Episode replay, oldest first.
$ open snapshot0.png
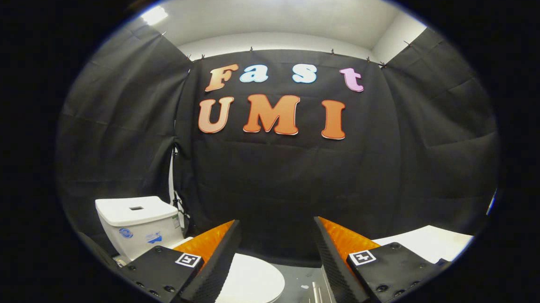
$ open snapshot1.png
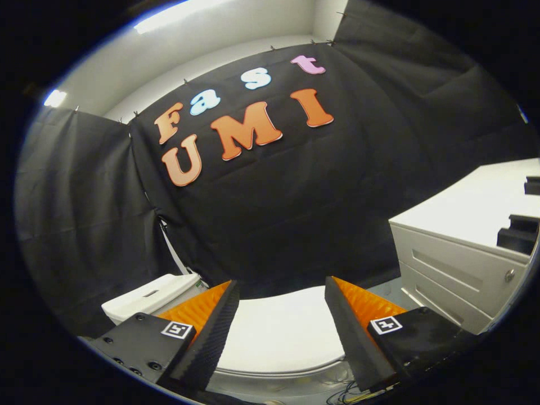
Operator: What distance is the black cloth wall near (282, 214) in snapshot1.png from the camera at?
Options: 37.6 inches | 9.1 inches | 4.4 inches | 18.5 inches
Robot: 37.6 inches
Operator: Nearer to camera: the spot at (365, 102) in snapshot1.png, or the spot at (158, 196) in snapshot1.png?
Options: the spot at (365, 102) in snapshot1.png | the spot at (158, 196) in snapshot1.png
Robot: the spot at (365, 102) in snapshot1.png
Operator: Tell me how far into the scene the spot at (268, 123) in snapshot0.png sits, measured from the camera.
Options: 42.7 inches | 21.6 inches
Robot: 42.7 inches
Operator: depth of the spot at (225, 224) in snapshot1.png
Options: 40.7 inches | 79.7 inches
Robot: 40.7 inches
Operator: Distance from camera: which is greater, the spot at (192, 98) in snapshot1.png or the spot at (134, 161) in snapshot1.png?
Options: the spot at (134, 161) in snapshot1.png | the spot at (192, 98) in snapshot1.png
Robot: the spot at (134, 161) in snapshot1.png
